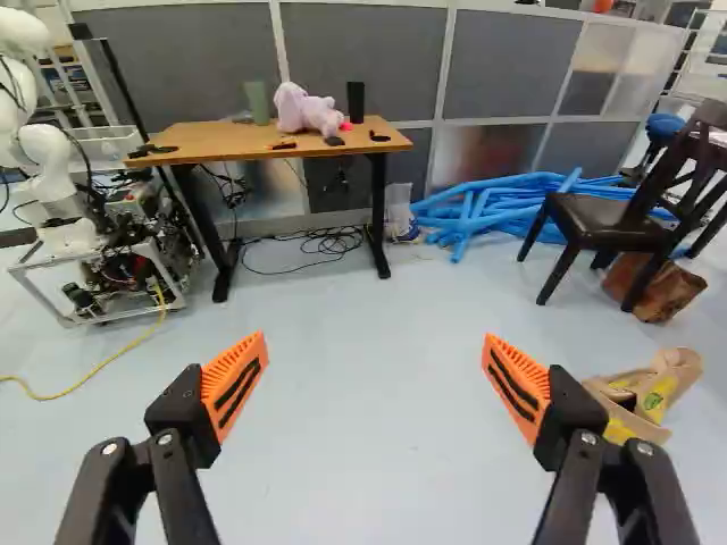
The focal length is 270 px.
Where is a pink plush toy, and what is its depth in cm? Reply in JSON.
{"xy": [301, 110], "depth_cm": 110.0}
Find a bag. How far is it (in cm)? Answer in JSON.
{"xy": [675, 286], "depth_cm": 117.3}
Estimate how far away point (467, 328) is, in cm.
128.5
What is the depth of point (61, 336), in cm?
118.5
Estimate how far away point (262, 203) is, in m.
1.72
